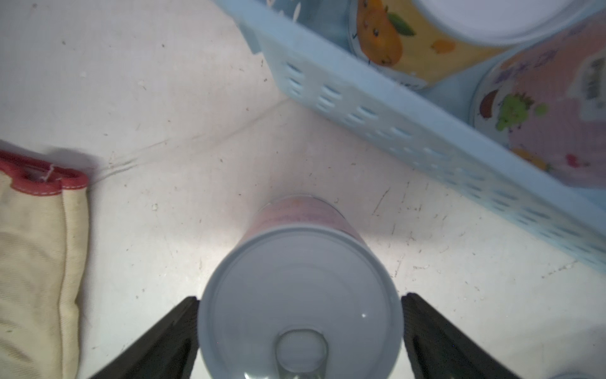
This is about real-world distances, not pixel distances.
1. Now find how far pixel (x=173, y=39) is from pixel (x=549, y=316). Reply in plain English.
It comes to 29.7 cm.
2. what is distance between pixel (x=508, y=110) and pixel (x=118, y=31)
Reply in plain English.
21.4 cm or so.
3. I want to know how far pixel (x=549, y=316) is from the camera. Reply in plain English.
Approximately 14.6 cm.
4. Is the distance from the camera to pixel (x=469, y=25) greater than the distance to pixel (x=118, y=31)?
No.
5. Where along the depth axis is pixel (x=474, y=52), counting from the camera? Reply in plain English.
It's roughly 7.8 cm from the lens.
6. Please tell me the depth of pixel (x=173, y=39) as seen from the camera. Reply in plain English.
It's roughly 12.4 cm from the lens.
